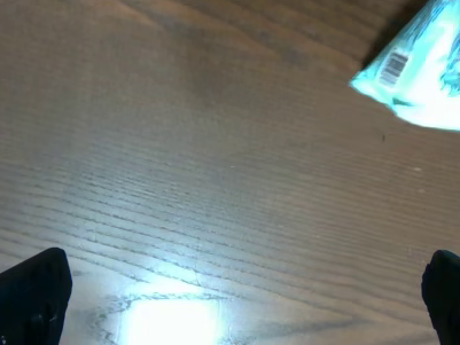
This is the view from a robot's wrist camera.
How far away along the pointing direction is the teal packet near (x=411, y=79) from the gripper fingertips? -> 16.9 centimeters.
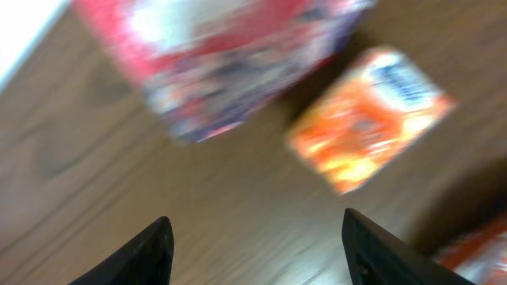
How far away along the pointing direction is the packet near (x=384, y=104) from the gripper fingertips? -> 6.4 centimeters.
